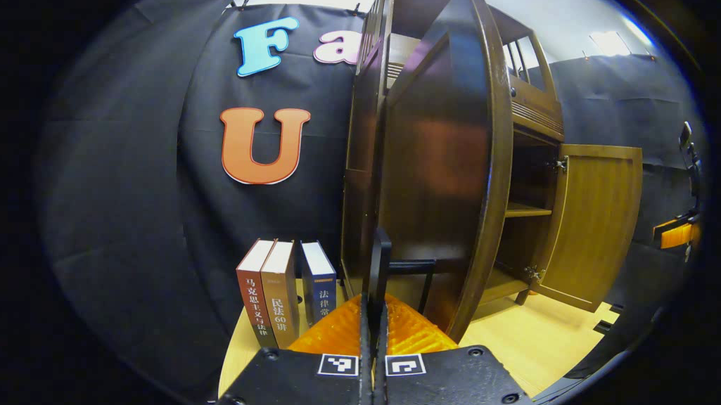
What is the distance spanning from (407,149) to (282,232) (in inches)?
26.66

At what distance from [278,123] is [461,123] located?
0.747 metres

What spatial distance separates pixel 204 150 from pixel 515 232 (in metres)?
1.128

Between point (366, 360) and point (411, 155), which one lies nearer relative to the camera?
point (366, 360)

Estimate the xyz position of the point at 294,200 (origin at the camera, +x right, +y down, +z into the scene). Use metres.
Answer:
(-0.236, -0.009, 0.778)

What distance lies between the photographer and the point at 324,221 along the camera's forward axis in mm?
821

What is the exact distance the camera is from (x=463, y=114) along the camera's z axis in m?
0.115

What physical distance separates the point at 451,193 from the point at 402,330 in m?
0.096

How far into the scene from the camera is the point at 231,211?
0.710 m

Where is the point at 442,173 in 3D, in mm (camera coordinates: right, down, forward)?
(56, -23, 145)

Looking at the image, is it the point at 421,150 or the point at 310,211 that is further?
the point at 310,211

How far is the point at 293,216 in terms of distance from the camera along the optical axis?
0.786 metres

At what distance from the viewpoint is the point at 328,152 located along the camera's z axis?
31.04 inches

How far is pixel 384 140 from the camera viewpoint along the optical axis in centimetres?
33.0

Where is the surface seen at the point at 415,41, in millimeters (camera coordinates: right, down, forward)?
(96, -344, 309)

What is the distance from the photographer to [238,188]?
70.8 centimetres

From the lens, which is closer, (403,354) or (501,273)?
(403,354)

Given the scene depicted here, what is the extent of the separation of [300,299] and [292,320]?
219mm

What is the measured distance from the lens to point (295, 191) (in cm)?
77.5

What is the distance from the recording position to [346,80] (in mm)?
758

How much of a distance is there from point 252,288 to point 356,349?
0.995 ft

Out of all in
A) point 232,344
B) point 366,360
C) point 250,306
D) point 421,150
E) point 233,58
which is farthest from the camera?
point 233,58

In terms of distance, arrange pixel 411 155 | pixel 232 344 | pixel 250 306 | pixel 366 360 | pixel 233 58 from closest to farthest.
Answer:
pixel 366 360, pixel 411 155, pixel 250 306, pixel 232 344, pixel 233 58
